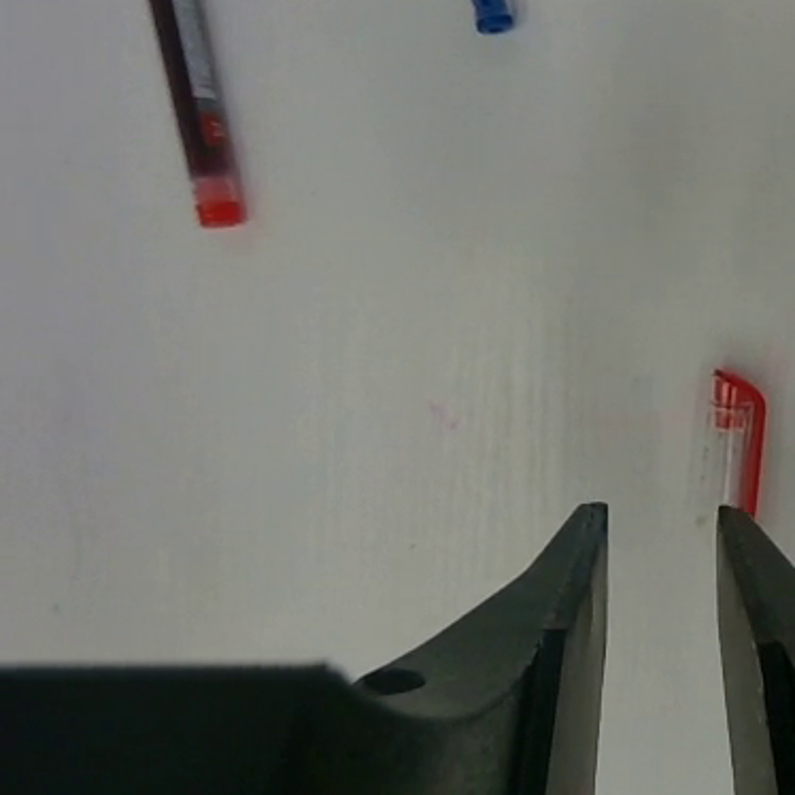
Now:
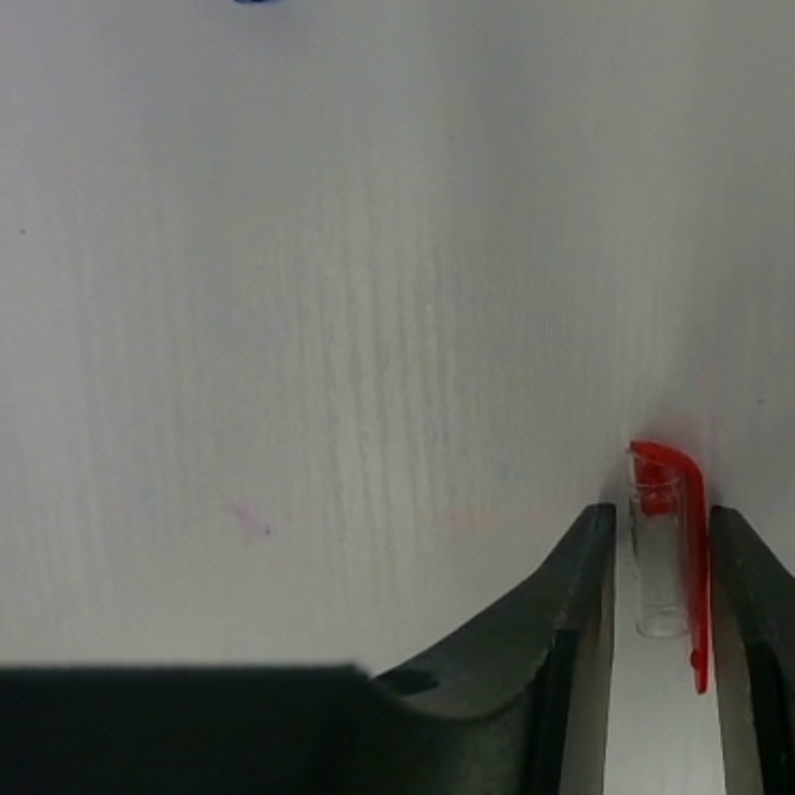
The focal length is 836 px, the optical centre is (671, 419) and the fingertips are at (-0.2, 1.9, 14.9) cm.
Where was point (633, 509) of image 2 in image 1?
[709, 423]
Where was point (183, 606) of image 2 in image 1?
[386, 485]
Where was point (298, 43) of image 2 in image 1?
[515, 60]
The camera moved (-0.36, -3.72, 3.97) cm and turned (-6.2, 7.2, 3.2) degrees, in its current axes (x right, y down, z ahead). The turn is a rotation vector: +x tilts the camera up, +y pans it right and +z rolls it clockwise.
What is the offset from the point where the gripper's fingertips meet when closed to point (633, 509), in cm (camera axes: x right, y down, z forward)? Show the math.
Same point in image 1: (709, 423)
Lens distortion: small
With the camera's turn undone = (709, 423) rotated by (6.2, -7.2, -3.2) degrees = (601, 333)
Disparity in y = 333 − 509 = -176 px
Pixels from centre = 333 − 419 = -86 px
Depth = (focal length × move down − pixels from centre × move ahead) / disparity = (836 × (-3.72) − (-86) × 3.97) / (-176) = (-3109.92 − (-341.42)) / (-176) = -2768.5 / (-176) = 15.7 cm
Right of the camera = (x − centre x) × depth / focal length = (633 − 671) × 15.7 / 836 = -0.7 cm
Down from the camera = (y − centre y) × depth / focal length = (509 − 419) × 15.7 / 836 = 1.7 cm
Offset = (right, down, depth) − fingertips = (-0.7, 1.7, 15.7) − (-0.2, 1.9, 14.9) = (-0.5, -0.2, 0.8) cm
Between the fingers? maybe
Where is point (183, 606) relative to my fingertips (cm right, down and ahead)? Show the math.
Same point in image 1: (386, 485)
Lens distortion: small
With the camera's turn undone = (386, 485) rotated by (6.2, -7.2, -3.2) degrees = (266, 415)
Disparity in y = 415 − 606 = -191 px
Pixels from centre = 415 − 419 = -4 px
Depth = (focal length × move down − pixels from centre × move ahead) / disparity = (836 × (-3.72) − (-4) × 3.97) / (-191) = (-3109.92 − (-15.88)) / (-191) = -3094.04 / (-191) = 16.2 cm
Right of the camera ≈ -9.6 cm
Down from the camera ≈ 3.7 cm
Offset = (right, down, depth) − fingertips = (-9.6, 3.7, 16.2) − (-0.2, 1.9, 14.9) = (-9.4, 1.8, 1.3) cm
Between the fingers? no
